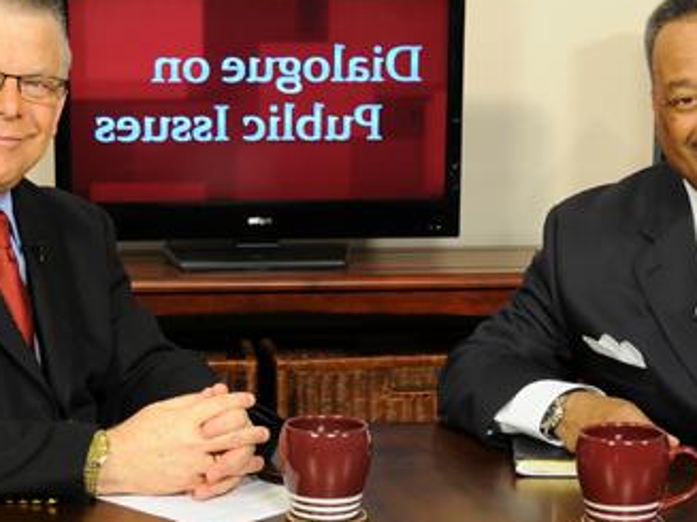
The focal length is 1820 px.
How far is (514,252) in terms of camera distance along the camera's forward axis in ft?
14.4

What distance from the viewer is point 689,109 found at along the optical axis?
2633 millimetres

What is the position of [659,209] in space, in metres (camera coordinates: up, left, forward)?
(0.08, -0.46, 2.71)

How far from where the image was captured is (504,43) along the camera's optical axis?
445cm

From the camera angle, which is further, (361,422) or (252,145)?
(252,145)

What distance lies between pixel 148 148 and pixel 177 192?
12 cm

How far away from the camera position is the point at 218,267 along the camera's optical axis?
4.08 meters

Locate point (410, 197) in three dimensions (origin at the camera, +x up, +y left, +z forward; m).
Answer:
(0.15, -0.14, 4.18)

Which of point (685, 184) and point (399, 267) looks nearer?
point (685, 184)

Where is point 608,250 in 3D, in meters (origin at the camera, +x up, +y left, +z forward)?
(0.02, -0.39, 2.71)

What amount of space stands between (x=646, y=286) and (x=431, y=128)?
1592mm

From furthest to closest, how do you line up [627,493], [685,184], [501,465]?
[685,184]
[501,465]
[627,493]

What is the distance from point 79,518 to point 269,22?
7.13ft

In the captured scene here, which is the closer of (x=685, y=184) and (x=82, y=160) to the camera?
(x=685, y=184)

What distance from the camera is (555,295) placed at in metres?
2.74

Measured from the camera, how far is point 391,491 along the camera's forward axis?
217cm

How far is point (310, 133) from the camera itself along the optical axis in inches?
163

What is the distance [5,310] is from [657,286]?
920 millimetres

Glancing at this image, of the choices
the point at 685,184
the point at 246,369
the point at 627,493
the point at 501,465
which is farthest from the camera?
the point at 246,369

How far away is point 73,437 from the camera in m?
2.15

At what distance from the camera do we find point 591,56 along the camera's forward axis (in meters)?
4.48

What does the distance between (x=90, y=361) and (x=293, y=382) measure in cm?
140

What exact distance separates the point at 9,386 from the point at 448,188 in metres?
1.89
